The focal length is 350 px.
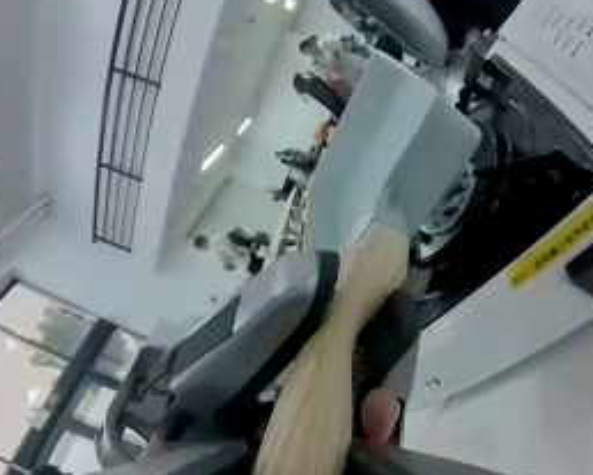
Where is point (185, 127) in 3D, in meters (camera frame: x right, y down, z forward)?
(-1.477, -1.493, 4.471)

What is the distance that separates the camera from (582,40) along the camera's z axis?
17.3 cm

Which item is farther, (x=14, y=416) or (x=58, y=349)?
(x=58, y=349)

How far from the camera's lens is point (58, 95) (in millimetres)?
4446

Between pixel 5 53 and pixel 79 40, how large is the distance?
1052 millimetres

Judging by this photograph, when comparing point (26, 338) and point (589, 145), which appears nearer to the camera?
point (589, 145)

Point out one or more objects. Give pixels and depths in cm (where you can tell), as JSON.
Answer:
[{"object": "pan", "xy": [387, 152]}, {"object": "handle", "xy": [293, 471], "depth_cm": 7.6}]

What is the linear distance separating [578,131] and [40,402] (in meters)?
5.458

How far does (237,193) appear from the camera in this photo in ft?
22.376

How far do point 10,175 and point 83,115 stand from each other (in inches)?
63.86

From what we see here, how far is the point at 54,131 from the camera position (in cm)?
476.1

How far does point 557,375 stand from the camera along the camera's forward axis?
191 mm

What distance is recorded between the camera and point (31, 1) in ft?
11.794

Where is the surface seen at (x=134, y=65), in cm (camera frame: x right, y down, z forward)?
(-212.1, -232.3, 417.8)

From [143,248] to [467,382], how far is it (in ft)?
20.084

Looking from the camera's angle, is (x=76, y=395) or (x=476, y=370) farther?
(x=76, y=395)

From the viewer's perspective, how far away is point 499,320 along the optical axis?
18.5 cm

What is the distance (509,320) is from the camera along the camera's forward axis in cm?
18.3
